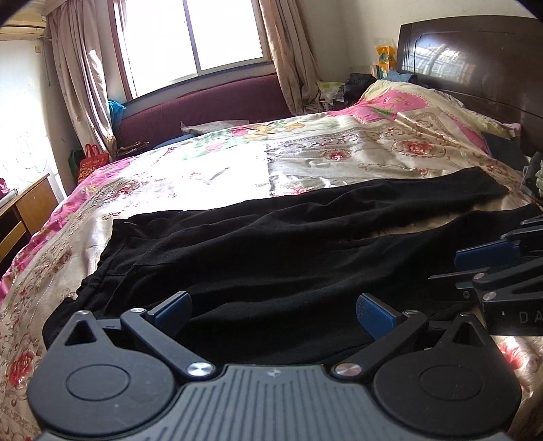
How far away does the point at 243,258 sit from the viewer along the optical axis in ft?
1.094

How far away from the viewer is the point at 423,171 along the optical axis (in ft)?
1.724

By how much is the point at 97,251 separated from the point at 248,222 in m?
0.325

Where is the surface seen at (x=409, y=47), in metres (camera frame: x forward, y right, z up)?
(1.036, 0.809, 1.124)

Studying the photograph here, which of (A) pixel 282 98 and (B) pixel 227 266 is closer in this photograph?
(B) pixel 227 266

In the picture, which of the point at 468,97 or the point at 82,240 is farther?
the point at 468,97

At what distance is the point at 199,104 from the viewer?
1.944 meters

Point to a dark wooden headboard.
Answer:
[474,62]

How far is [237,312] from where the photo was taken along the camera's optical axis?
9.54 inches

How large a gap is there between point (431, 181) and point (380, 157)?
0.210m

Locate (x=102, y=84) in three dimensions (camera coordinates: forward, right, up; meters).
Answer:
(1.656, -1.602, 1.412)

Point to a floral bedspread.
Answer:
(338, 160)

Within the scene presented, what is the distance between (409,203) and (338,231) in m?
0.145

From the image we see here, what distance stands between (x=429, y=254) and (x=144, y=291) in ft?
1.211

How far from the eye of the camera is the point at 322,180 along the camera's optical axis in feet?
1.808

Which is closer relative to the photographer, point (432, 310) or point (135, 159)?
point (432, 310)

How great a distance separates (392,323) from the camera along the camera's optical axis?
0.309 feet

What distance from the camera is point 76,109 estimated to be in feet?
5.247

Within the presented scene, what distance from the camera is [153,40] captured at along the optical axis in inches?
67.21
